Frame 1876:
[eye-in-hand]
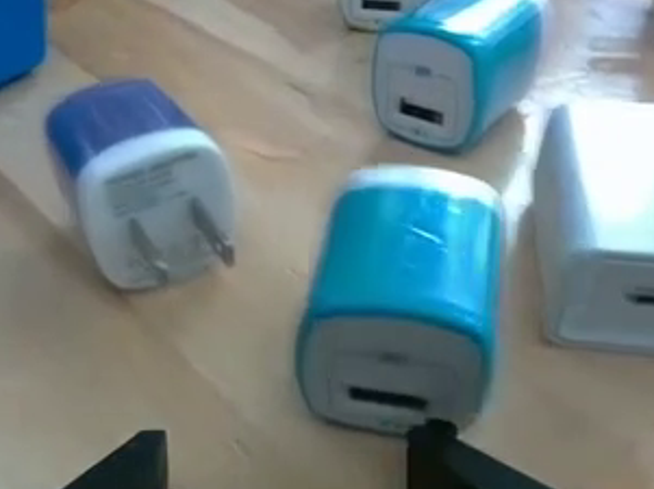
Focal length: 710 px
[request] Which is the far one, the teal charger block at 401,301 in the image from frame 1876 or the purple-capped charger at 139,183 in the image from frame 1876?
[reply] the purple-capped charger
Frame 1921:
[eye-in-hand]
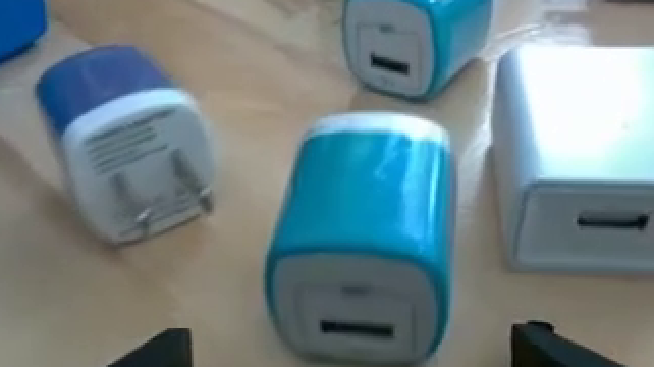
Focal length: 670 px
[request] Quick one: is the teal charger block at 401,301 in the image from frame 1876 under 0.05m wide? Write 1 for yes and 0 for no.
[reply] 1
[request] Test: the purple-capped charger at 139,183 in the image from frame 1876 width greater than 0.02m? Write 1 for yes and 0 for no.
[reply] 1
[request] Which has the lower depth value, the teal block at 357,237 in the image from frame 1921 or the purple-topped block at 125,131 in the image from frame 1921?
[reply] the teal block
